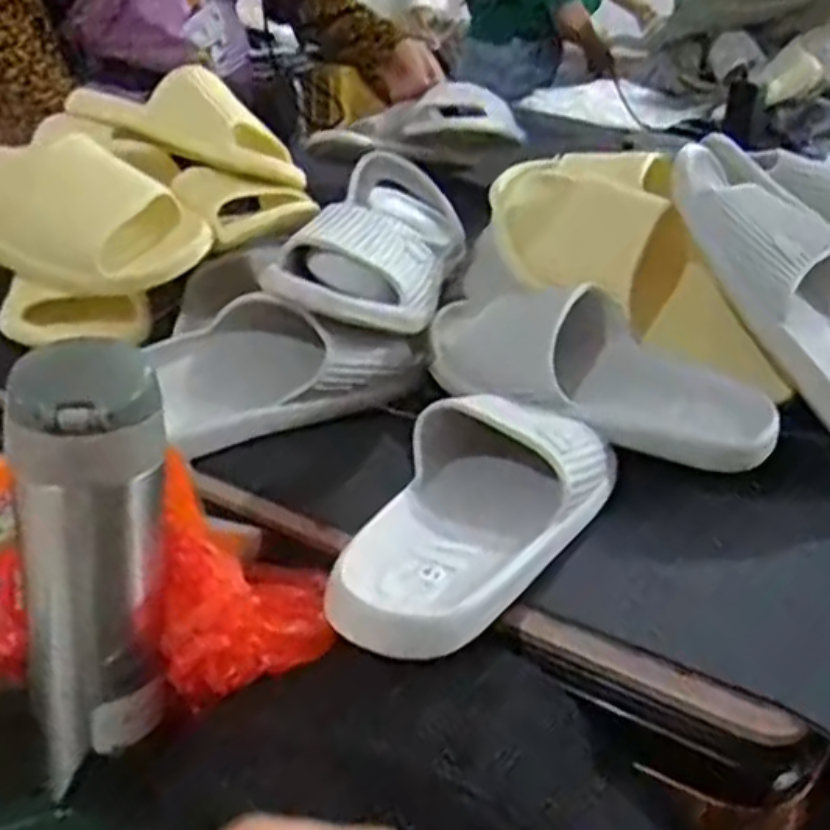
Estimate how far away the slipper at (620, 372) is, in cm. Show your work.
Edges: (434, 317), (778, 426)
True span parallel to the image plane ≈ 24.4 cm
Span in pixels = √((778 − 434)² + (426 − 317)²) = 361 px
Focal length ≈ 970 px
Depth = focal length × true span ÷ span in pixels = 970 × 24.4 ÷ 361 = 65.6 cm
